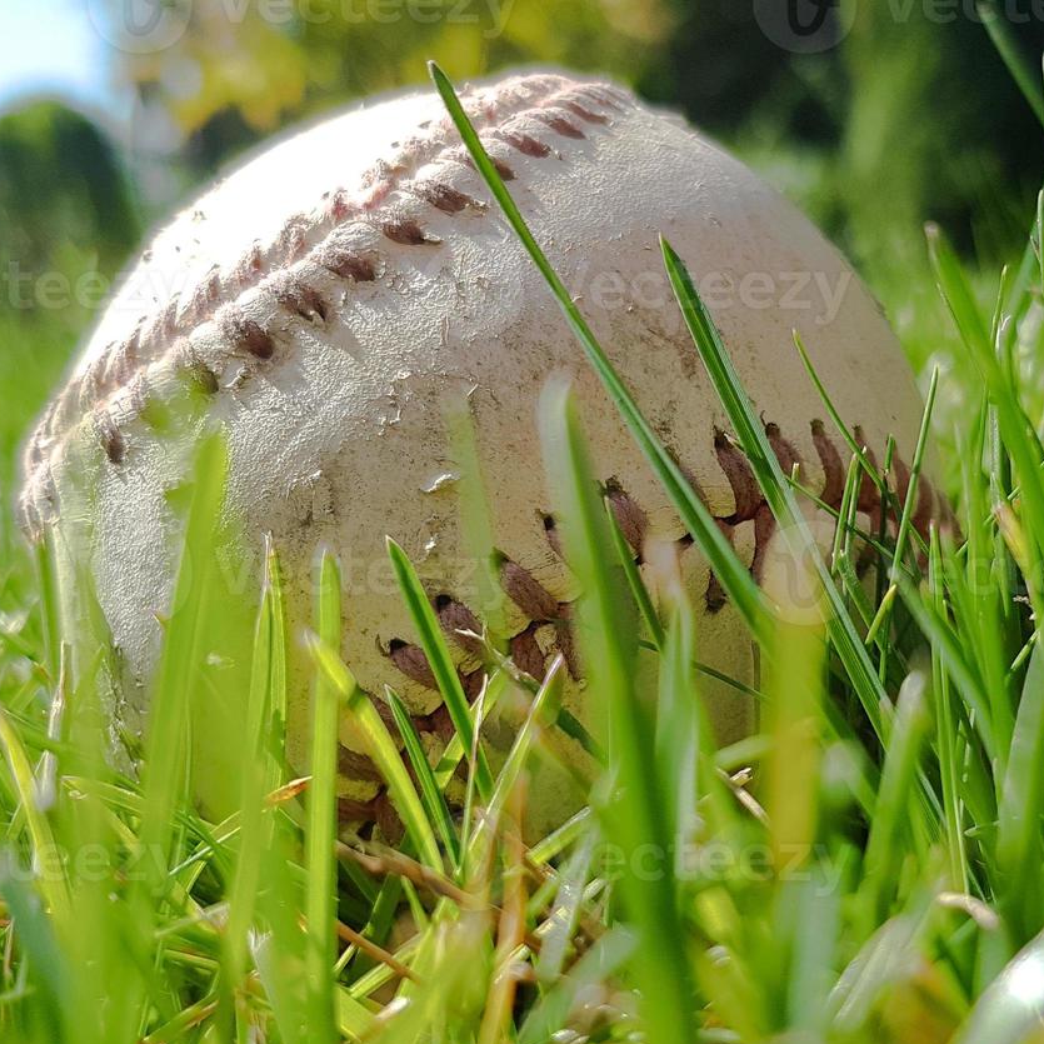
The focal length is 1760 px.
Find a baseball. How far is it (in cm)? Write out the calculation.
Location: (426, 340)
Edge pixels: (28, 470), (864, 288)
Span in the image = sqrt((864 - 28)^2 + (470 - 288)^2) = 856 px
Actual span ≈ 6.9 cm
Distance = focal length * actual span / span in the image = 1760 * 6.9 / 856 = 14.2 cm
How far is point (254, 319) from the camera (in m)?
0.14
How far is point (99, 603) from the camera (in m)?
0.14
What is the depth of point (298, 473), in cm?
13.5
